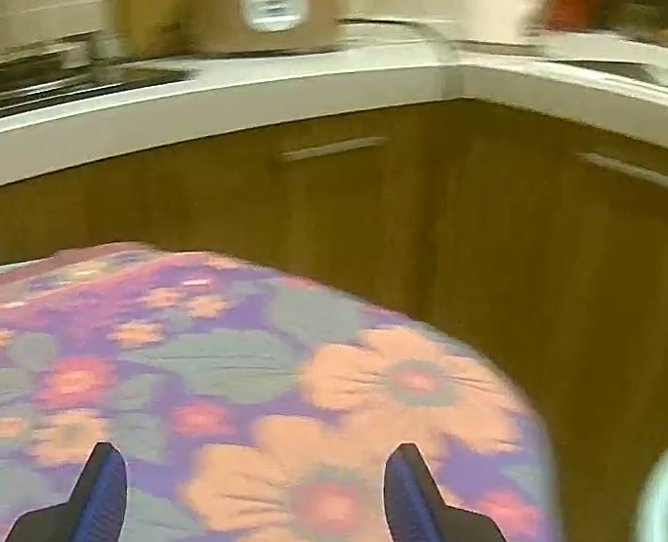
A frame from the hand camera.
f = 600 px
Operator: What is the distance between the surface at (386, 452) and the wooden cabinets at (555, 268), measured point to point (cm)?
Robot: The straight-line distance between the surface at (386, 452) and the wooden cabinets at (555, 268) is 61.2 cm.
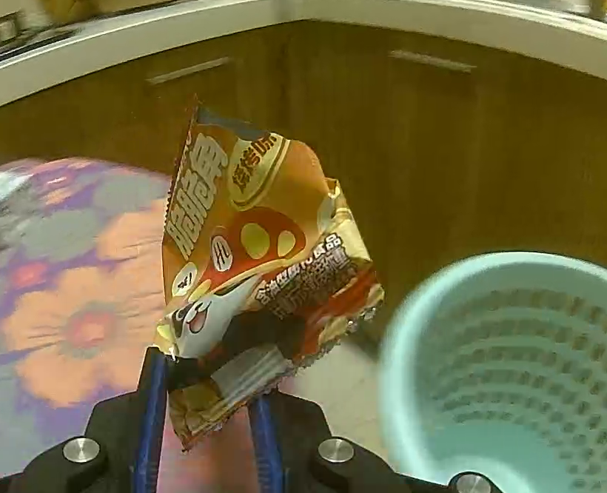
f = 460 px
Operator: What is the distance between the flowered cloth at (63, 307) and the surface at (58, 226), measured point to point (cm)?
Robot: The straight-line distance between the flowered cloth at (63, 307) and the surface at (58, 226) is 10.3 cm.
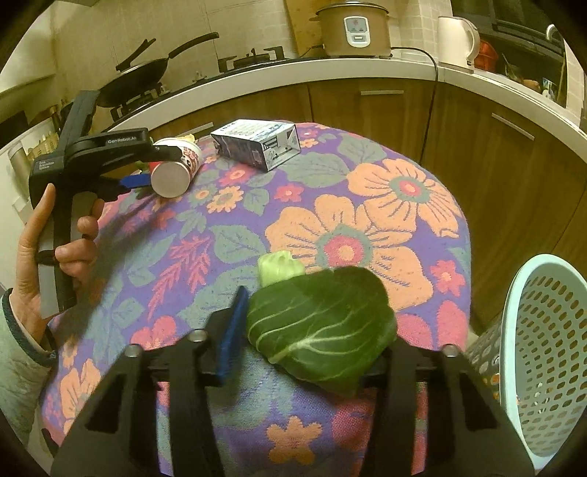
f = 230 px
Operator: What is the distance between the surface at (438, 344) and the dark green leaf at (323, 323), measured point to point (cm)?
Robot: The straight-line distance between the surface at (438, 344) and the dark green leaf at (323, 323) is 6.9 cm.
